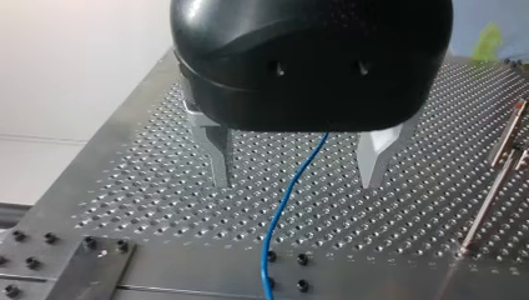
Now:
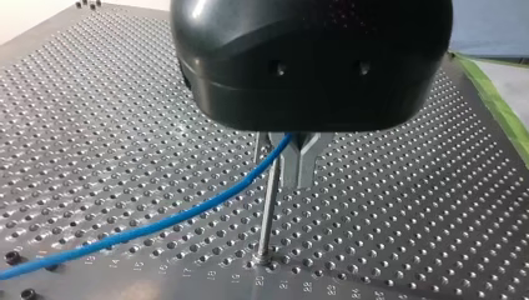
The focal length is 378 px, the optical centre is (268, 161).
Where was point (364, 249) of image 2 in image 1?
out of view
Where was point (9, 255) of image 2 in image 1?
[267, 255]
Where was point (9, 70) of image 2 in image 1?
[162, 102]
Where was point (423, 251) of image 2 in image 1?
out of view
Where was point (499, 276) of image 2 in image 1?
out of view
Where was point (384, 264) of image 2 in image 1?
out of view
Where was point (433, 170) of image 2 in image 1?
out of view
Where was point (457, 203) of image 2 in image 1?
out of view
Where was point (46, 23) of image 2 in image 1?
[164, 58]
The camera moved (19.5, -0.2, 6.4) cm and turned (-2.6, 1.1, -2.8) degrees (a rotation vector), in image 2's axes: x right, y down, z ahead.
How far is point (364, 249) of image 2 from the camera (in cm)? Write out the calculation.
Same point in image 1: out of view, so can't triangulate
Estimated depth ≈ 35.3 cm
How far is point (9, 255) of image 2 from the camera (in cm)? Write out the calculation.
Same point in image 1: (267, 255)
Lens distortion: small
With the camera's turn undone = (267, 255) rotated by (2.6, -1.1, 2.8) degrees = (256, 237)
Disparity in x = 256 − 9 = 247 px
Pixels from centre = 256 − 268 = -12 px
Depth = (focal length × move right − pixels from centre × move ahead) ÷ disparity = (378 × 19.5 − (-12) × 6.4) ÷ 247 = (7371 − (-76.8)) ÷ 247 = 7447.8 ÷ 247 = 30.2 cm
